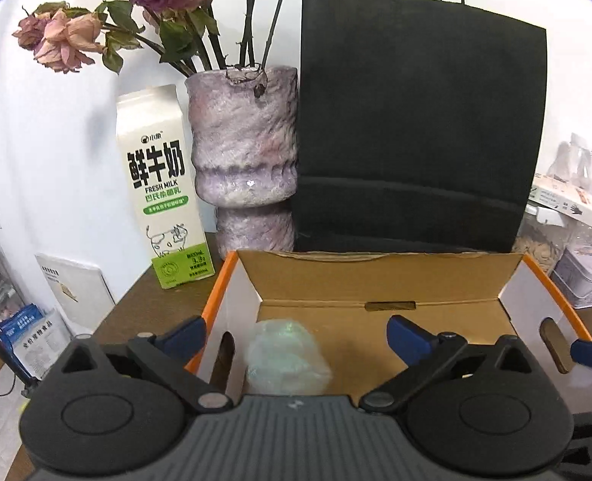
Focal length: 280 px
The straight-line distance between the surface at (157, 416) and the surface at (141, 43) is 31 centimeters.
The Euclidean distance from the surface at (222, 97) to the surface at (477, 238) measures 30 centimeters.
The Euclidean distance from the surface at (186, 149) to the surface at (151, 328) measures 19 centimeters.
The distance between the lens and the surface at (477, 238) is 26 centimeters.
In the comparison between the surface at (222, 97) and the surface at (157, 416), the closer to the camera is the surface at (157, 416).
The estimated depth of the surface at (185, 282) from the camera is 33 centimeters.
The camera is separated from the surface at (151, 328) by 27 centimeters.
